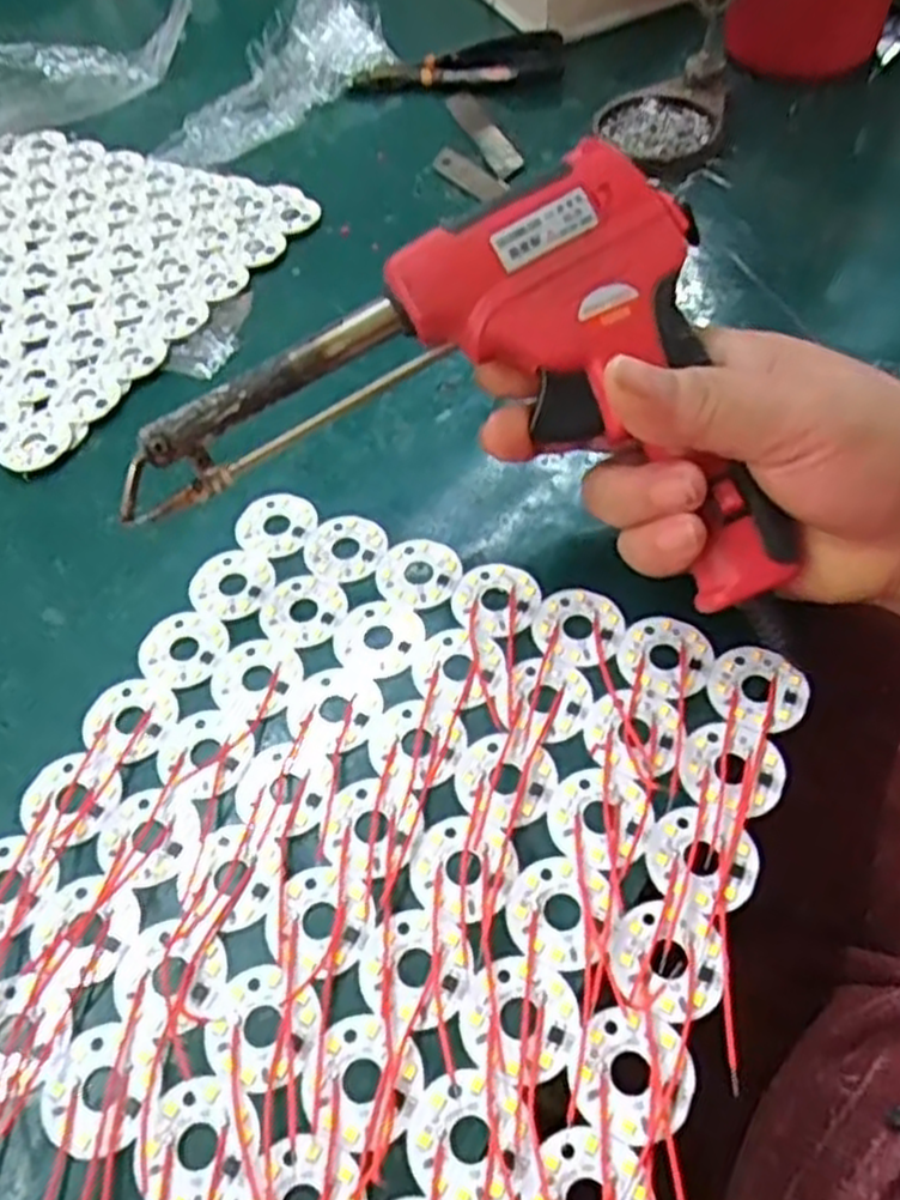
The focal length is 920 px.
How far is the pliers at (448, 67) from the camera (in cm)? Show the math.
Edges: (350, 89), (564, 44)
True size across the view ≈ 13.3 cm
Size in the image = √((564 - 350)² + (89 - 44)²) = 219 px
Distance = focal length × true size / size in the image = 920 × 13.3 / 219 = 55.9 cm
